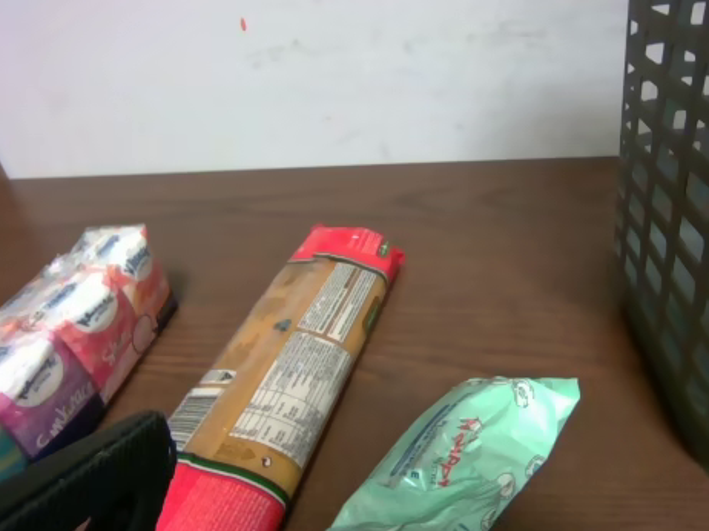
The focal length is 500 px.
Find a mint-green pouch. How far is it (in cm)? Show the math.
Position in the image: (464, 458)
Opposite edges: (410, 427), (506, 508)
Size in the image = sqrt((506 - 410)^2 + (508 - 427)^2) = 126 px
True size: about 5.7 cm
Distance = focal length * true size / size in the image = 500 * 5.7 / 126 = 22.6 cm
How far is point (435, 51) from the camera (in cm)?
54.1
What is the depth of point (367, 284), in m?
0.37
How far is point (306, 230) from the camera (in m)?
0.49
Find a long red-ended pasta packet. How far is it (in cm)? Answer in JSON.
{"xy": [286, 370], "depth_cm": 29.5}
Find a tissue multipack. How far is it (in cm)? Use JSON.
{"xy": [31, 349], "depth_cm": 26.9}
